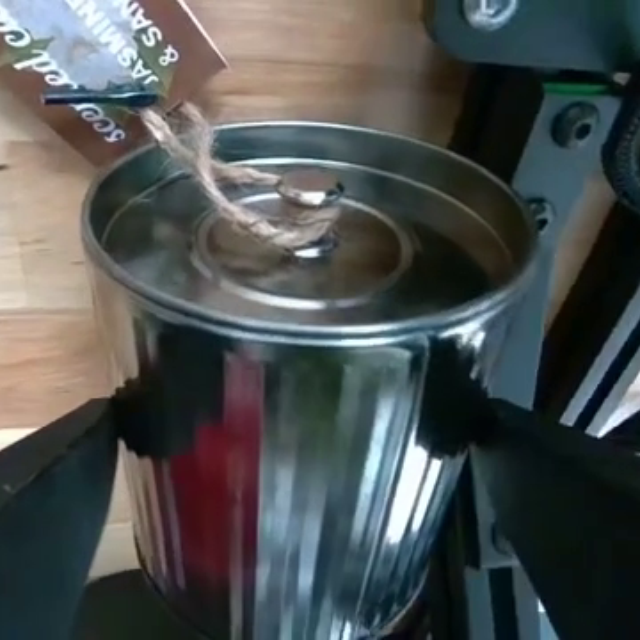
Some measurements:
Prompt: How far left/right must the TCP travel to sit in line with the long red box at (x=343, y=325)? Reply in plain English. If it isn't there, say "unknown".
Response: unknown

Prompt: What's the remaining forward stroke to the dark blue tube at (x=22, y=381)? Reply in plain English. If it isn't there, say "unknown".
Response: unknown

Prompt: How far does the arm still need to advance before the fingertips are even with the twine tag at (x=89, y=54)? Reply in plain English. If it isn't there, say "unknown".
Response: 1.9 cm ahead.

